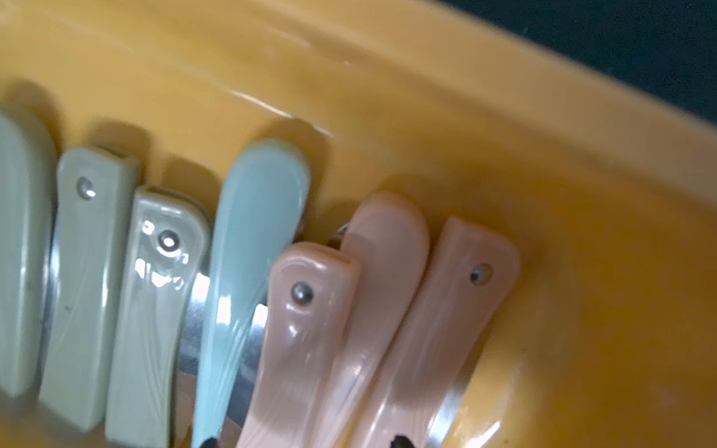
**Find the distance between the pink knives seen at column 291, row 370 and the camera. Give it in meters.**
0.096m

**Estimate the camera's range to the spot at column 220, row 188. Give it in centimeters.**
10.5cm

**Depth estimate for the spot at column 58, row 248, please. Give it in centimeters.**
10.1cm

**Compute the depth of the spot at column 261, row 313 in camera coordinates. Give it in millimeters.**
99mm

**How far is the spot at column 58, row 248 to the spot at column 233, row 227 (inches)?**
2.3in

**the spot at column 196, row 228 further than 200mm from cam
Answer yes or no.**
No

